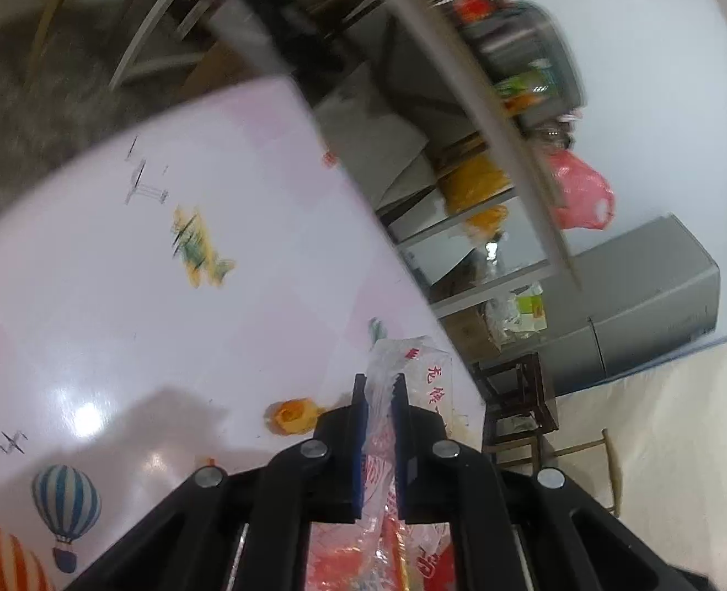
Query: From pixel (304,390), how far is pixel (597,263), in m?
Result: 2.159
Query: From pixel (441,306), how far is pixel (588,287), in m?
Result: 1.430
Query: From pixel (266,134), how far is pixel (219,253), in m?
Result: 0.191
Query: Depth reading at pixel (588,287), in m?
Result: 1.705
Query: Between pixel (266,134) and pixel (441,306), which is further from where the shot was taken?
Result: pixel (441,306)
